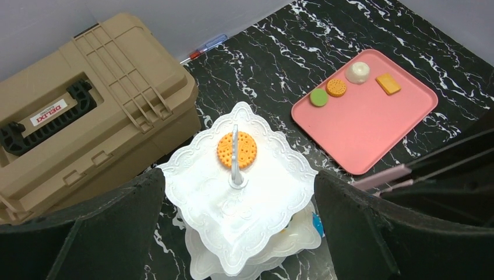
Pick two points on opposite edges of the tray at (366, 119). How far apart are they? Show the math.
Physical size ≈ 22.2 cm
Edges: (333, 73), (397, 141)
Size in pixels = √((397 − 333)² + (141 − 73)²) = 93 px
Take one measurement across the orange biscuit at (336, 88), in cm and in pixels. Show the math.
Physical size ≈ 4.8 cm
Edges: (326, 88), (346, 88)
Size in pixels = 346 − 326 = 20 px
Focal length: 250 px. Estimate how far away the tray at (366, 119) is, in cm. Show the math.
Distance from the camera = focal length × physical size ÷ size in pixels = 250 × 22.2 ÷ 93 = 59.7 cm
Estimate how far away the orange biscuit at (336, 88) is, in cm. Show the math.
Distance from the camera = focal length × physical size ÷ size in pixels = 250 × 4.8 ÷ 20 = 60.0 cm
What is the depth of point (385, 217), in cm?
7.7
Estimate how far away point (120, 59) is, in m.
0.424
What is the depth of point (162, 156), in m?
0.565
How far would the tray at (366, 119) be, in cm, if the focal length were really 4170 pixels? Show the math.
Distance from the camera = focal length × physical size ÷ size in pixels = 4170 × 22.2 ÷ 93 = 995.4 cm
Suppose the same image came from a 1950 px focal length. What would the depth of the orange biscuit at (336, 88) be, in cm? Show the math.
Distance from the camera = focal length × physical size ÷ size in pixels = 1950 × 4.8 ÷ 20 = 468.0 cm
